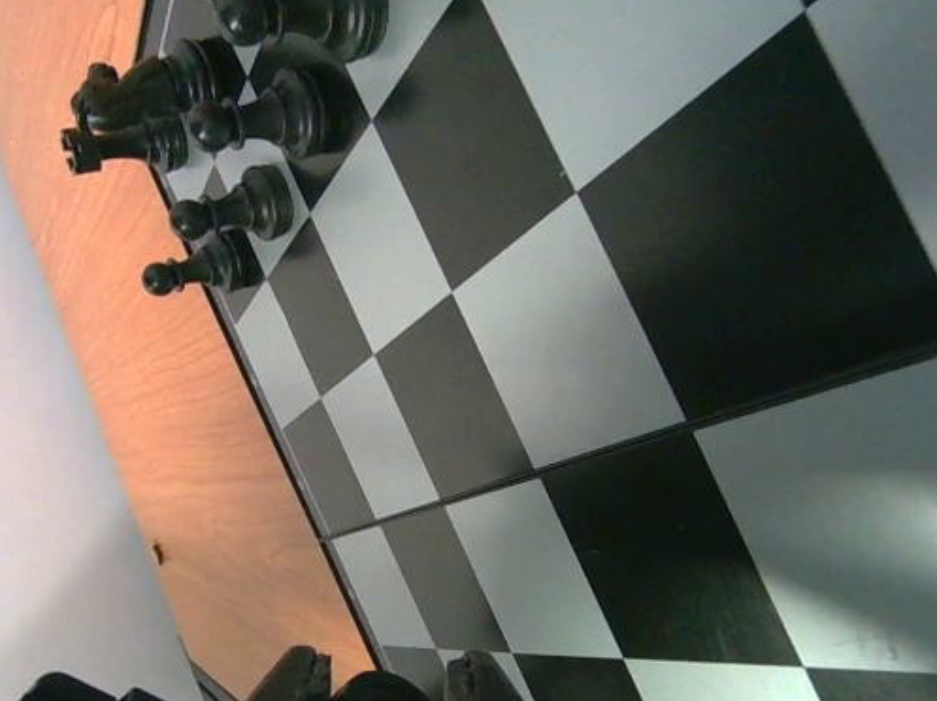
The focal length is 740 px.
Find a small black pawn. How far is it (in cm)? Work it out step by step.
Pixel: (342, 14)
Endpoints: (219, 19), (387, 19)
Span in pixels = 387 − 219 = 168 px
Actual span ≈ 2.4 cm
Distance from the camera = focal length × actual span / span in pixels = 740 × 2.4 / 168 = 10.6 cm
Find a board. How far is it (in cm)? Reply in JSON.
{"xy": [609, 343], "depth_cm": 9.7}
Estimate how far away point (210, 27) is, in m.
0.156
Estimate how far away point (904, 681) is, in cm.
7.9
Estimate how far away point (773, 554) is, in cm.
8.7
